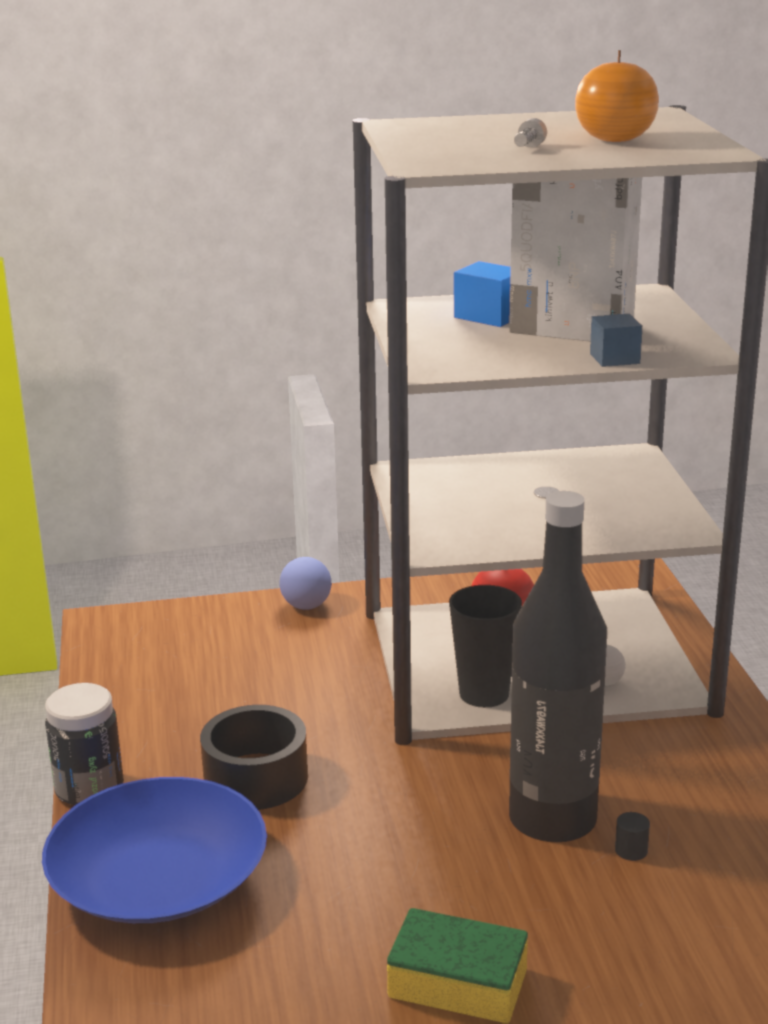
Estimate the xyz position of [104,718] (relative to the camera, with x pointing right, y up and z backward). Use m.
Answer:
(-0.240, -0.177, -1.265)

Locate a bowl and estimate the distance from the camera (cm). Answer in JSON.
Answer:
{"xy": [154, 849], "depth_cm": 123.2}

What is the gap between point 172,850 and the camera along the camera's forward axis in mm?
1230

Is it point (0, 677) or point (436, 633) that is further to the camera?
point (0, 677)

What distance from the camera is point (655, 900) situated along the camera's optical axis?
116.9 centimetres

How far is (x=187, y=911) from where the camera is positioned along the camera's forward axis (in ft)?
3.663

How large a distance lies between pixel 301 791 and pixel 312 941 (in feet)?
0.631

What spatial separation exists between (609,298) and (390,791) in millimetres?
475

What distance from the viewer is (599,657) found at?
1.174 metres

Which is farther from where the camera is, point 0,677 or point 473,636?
point 0,677

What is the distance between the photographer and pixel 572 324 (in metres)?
1.312

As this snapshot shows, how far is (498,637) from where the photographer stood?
4.481 feet

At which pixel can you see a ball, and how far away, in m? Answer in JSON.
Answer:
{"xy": [305, 583], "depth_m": 1.569}

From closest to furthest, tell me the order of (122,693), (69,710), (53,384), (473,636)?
(69,710)
(473,636)
(122,693)
(53,384)

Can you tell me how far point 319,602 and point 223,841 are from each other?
40.2 centimetres

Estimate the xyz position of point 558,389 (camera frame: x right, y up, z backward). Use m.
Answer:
(0.454, 0.319, -3.831)

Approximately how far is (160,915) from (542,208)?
66.6cm

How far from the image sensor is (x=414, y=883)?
1193 millimetres

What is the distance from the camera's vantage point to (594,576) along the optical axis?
1.659 m
